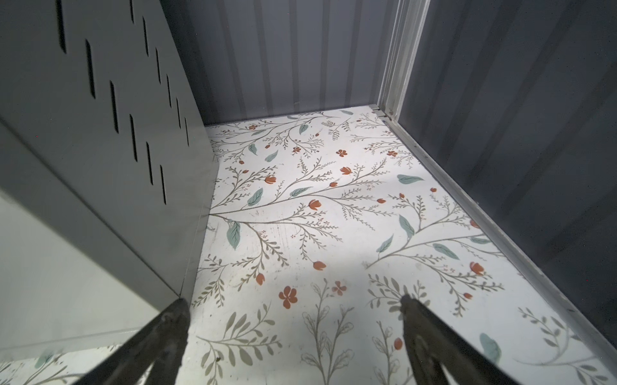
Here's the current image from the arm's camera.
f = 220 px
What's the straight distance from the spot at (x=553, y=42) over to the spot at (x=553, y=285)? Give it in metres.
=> 0.216 metres
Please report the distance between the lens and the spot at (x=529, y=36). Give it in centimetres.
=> 22.3 centimetres
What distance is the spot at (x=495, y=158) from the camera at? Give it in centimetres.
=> 27.3 centimetres
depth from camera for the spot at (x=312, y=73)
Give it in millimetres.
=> 425 millimetres
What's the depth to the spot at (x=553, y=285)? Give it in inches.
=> 8.2 inches
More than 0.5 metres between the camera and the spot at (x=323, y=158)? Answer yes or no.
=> no
